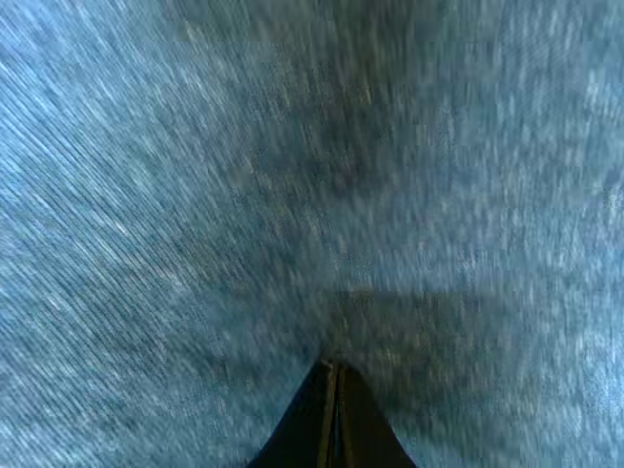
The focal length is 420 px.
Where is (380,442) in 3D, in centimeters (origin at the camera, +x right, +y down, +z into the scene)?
(1.0, 3.0, 6.0)

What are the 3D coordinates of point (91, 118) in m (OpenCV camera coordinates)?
(-0.042, -0.022, 0.082)

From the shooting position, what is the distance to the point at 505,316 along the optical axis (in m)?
0.078

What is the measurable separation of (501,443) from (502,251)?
41 millimetres

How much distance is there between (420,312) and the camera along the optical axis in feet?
0.265

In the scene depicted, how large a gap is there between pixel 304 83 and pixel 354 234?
2.8 centimetres

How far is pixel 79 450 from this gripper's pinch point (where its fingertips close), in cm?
6.0

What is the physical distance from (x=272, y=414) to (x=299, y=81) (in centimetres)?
6.7

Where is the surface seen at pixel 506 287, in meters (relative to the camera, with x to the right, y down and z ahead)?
(0.036, 0.010, 0.077)

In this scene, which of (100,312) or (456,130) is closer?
(456,130)

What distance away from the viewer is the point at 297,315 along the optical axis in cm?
8.5

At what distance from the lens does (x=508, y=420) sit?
0.271 ft

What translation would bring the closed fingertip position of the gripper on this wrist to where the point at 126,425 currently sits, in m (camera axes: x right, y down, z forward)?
(-0.046, 0.009, 0.001)

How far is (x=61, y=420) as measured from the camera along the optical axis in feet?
0.325

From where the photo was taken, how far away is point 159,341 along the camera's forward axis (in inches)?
3.58

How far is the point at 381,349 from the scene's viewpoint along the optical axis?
0.275 feet

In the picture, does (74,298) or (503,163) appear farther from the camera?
(74,298)

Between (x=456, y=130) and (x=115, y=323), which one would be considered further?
(x=115, y=323)

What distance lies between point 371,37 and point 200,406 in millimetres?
81

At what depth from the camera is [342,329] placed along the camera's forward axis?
3.32 inches

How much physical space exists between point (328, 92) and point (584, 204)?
49mm

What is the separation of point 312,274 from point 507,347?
40 millimetres

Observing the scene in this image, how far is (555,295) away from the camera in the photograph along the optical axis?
7.5 cm

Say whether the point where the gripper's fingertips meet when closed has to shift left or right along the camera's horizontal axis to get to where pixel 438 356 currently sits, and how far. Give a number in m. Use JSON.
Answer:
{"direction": "right", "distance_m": 0.021}
